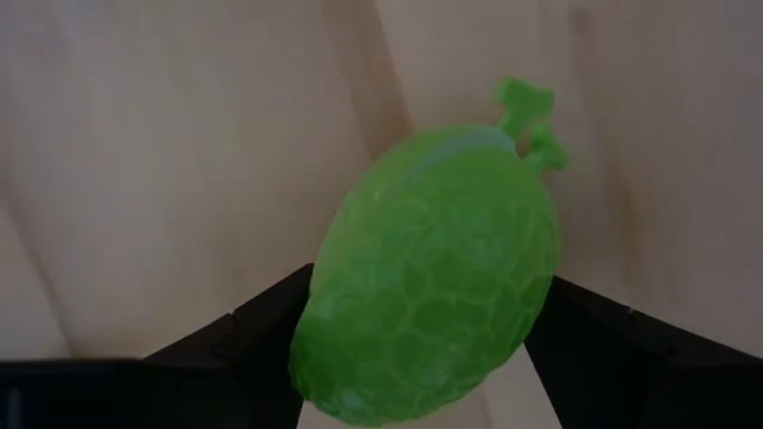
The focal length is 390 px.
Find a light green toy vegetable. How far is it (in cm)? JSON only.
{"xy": [438, 261], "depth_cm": 7.1}
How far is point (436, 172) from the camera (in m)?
0.077
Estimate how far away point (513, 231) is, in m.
0.074
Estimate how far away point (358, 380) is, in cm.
7.4
